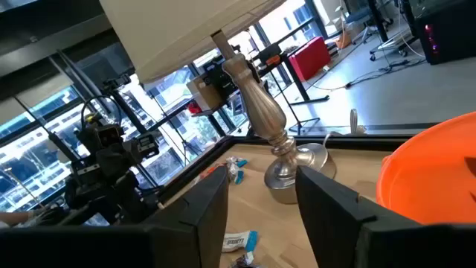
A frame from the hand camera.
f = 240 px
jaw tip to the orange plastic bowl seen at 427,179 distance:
17.1 cm
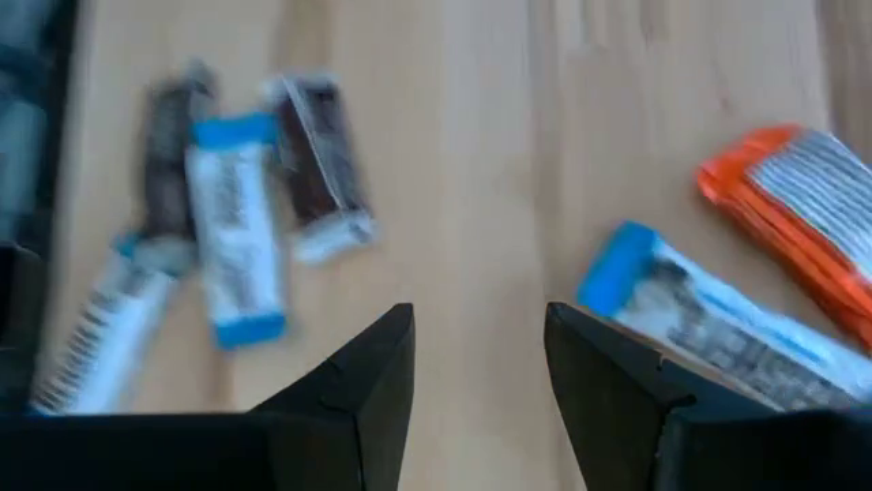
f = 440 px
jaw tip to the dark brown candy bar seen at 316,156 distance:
10.4 cm
